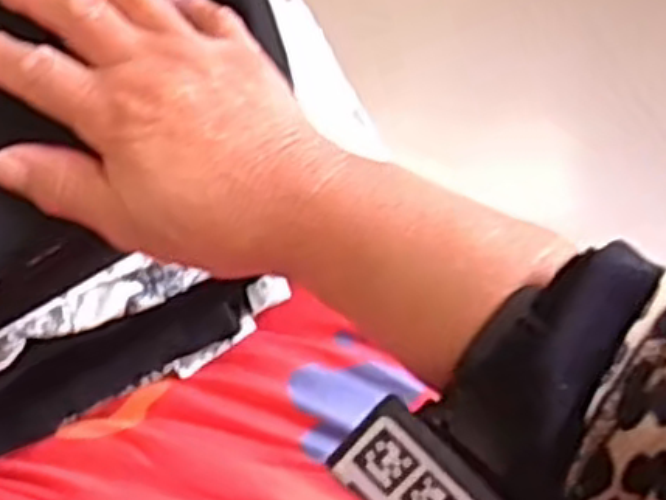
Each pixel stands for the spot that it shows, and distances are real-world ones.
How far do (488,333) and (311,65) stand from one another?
39.0 centimetres

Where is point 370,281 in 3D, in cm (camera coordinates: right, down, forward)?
(1.1, 1.0, 31.7)

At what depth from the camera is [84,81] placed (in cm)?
35.0

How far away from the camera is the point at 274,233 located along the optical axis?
1.058 ft

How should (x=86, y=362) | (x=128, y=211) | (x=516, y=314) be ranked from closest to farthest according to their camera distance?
(x=516, y=314)
(x=128, y=211)
(x=86, y=362)

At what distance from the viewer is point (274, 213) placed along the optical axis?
0.322 metres

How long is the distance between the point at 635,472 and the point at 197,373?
0.299 meters

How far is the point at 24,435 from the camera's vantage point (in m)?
0.503

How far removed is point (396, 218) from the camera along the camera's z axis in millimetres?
314

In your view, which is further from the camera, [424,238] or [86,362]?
[86,362]

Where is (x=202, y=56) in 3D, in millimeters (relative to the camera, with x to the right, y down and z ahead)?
(-47, -70, 363)

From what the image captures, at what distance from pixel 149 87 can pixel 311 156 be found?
6.1 centimetres

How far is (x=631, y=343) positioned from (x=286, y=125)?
13.2cm

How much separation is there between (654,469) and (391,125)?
3.059ft

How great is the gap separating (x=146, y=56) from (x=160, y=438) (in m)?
0.234

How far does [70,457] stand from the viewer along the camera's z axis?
511 mm

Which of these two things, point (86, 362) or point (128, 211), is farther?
point (86, 362)

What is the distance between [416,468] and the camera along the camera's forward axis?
0.306 meters

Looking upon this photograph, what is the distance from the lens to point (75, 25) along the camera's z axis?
363 millimetres

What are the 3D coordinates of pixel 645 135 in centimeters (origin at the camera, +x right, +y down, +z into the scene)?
(32.5, -12.0, 112.7)

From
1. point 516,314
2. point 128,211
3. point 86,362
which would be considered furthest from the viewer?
point 86,362

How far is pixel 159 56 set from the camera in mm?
356

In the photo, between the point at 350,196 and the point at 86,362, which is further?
the point at 86,362
